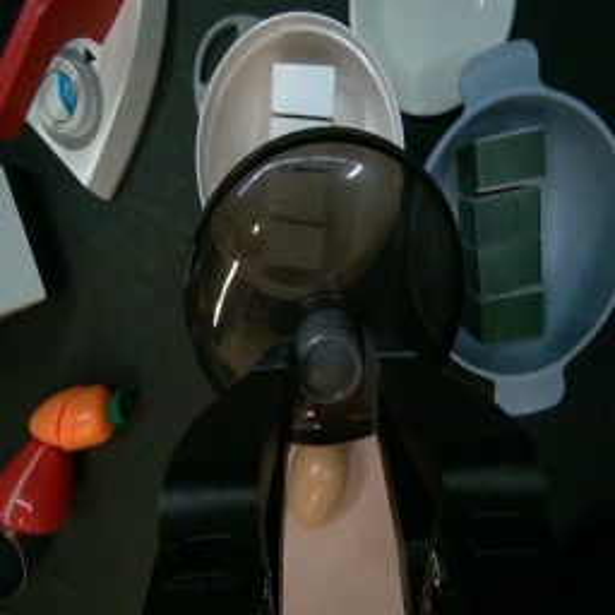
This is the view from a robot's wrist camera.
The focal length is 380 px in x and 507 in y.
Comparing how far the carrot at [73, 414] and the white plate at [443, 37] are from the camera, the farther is the carrot.
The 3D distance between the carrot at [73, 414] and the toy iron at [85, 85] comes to 0.179 metres.
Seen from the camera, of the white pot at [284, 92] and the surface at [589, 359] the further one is the surface at [589, 359].
